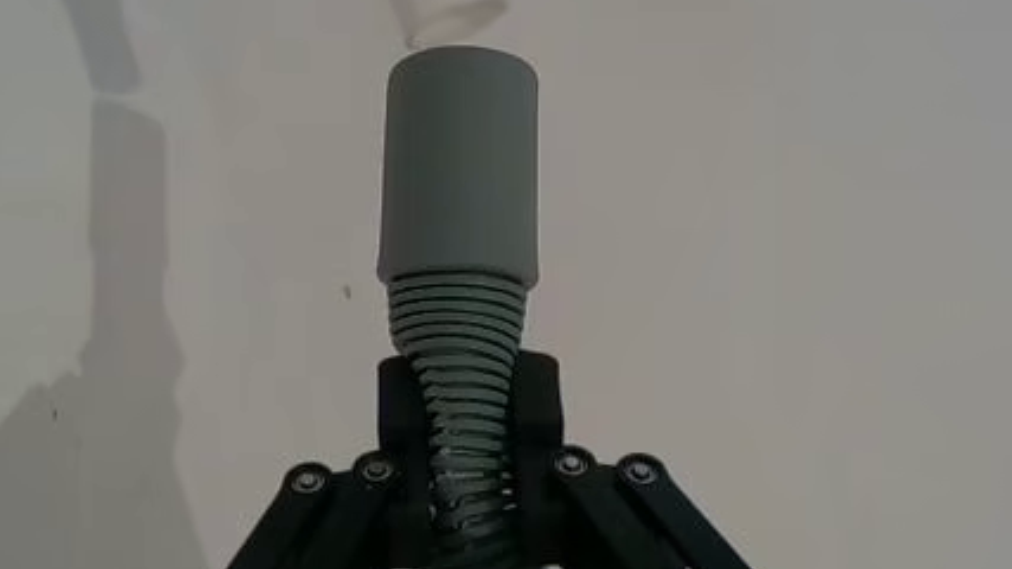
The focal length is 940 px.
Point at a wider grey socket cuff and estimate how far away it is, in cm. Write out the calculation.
Pixel: (463, 169)
Endpoints: (458, 48), (458, 269)
Apparent span = 269 − 48 = 221 px
Physical span ≈ 4.0 cm
Distance from the camera = focal length × physical span / apparent span = 940 × 4.0 / 221 = 17.0 cm
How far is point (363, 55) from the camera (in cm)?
39.1
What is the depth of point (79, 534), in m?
0.22
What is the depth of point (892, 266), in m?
0.45
